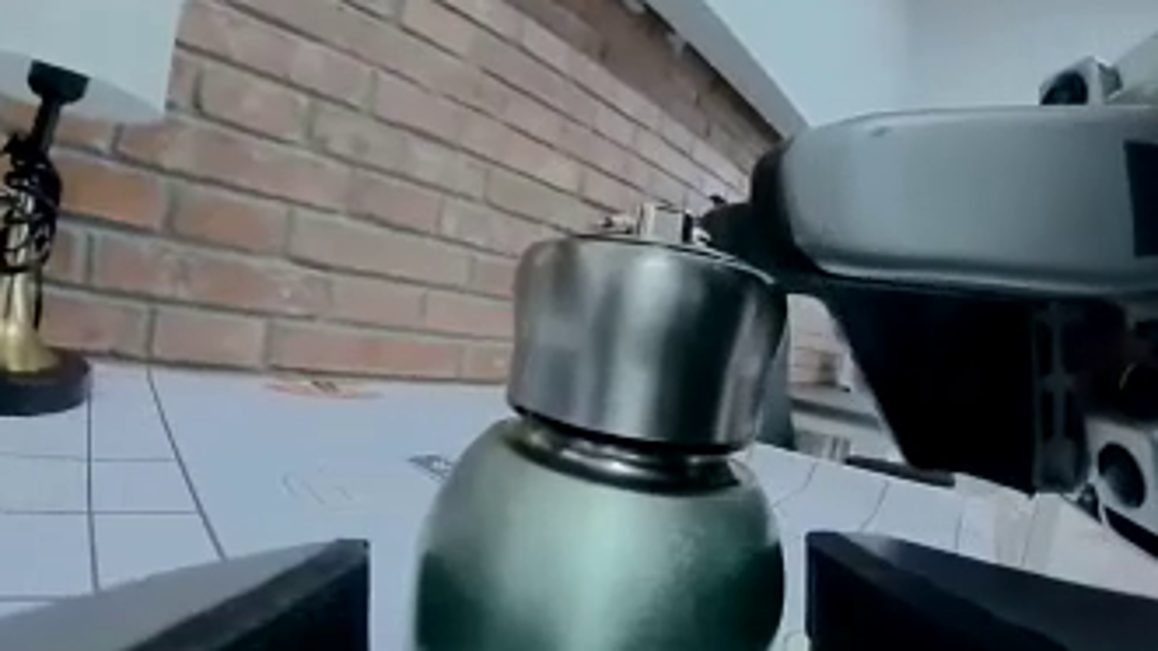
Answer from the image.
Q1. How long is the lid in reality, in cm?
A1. about 4.4 centimeters

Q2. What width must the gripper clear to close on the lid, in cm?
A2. about 3.1 centimeters

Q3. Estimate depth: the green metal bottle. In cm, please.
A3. about 7.2 centimeters

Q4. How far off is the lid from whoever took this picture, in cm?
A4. about 8.0 centimeters

